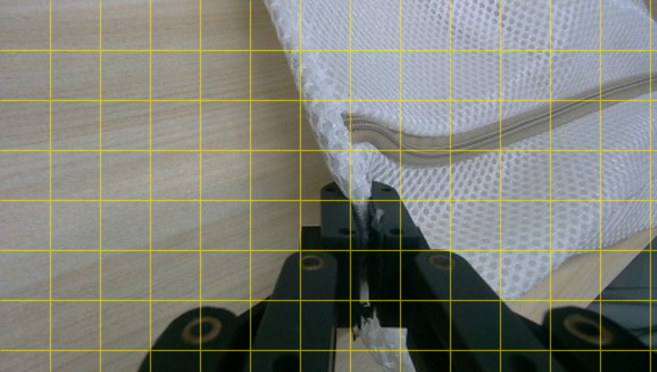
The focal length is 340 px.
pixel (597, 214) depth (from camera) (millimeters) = 171
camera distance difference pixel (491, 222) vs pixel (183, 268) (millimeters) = 45
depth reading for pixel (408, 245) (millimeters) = 76
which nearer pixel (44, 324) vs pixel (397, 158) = pixel (44, 324)
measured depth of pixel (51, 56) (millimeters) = 107
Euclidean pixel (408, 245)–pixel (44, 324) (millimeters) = 98
